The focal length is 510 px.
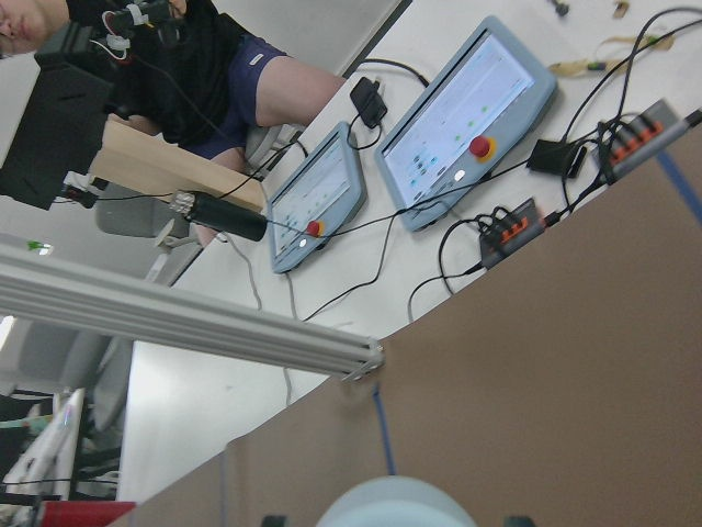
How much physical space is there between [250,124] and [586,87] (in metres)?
1.101

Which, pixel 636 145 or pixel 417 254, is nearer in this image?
pixel 636 145

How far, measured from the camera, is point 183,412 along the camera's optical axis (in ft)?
4.284

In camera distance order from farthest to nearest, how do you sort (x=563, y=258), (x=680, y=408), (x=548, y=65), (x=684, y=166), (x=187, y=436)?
(x=187, y=436) → (x=548, y=65) → (x=563, y=258) → (x=684, y=166) → (x=680, y=408)

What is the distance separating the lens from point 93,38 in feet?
3.254

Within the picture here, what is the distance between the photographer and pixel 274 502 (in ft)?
2.456

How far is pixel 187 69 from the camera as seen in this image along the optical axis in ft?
4.620

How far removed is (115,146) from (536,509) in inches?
41.61

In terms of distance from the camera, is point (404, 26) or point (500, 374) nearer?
point (500, 374)

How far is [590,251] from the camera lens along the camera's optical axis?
0.485 meters

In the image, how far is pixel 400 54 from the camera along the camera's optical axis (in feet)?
3.290

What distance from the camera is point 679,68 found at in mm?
572

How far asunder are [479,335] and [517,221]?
171 mm

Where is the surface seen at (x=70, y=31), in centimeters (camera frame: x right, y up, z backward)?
(-53.6, 43.9, -96.2)

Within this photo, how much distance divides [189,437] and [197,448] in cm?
6.3

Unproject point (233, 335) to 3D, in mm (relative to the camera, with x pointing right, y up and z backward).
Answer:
(-125, -77, -533)

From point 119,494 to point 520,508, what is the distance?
137.0 cm

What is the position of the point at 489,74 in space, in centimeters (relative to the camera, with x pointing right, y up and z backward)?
(20.5, 28.1, -75.8)

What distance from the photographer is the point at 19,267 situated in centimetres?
41.0

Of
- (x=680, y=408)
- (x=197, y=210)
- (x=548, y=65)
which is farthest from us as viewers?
(x=197, y=210)

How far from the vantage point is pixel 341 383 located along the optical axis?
2.321 feet

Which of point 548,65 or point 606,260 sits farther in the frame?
point 548,65

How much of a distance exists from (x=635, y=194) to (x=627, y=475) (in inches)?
9.64
